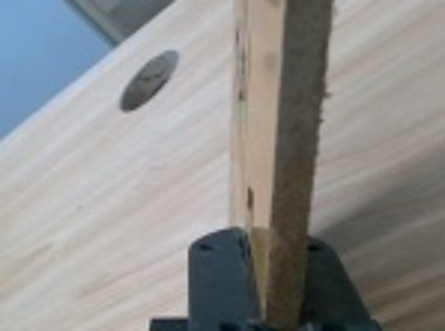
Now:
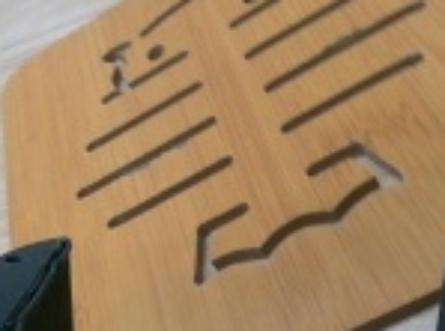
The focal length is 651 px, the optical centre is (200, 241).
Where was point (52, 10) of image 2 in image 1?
[223, 207]
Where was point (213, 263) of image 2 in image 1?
out of view
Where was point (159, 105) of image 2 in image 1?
hidden
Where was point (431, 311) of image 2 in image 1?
out of view
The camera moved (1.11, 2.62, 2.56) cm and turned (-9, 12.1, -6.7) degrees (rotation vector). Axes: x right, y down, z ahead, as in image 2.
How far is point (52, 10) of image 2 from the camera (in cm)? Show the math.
Match in image 1: (223, 207)
Lens distortion: small
With the camera's turn undone = (223, 207) rotated by (9, -12.1, 6.7) degrees = (94, 96)
Parallax in y = 96 − 10 = 86 px
Pixels from centre = 96 − 241 = -145 px
Depth = (focal length × move down − pixels from centre × move ahead) ÷ parallax = (651 × 2.62 − (-145) × 2.56) ÷ 86 = (1705.62 − (-371.2)) ÷ 86 = 2076.82 ÷ 86 = 24.1 cm
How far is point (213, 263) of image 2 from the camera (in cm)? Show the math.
Match in image 1: out of view, so can't triangulate
Estimated depth ≈ 14.1 cm
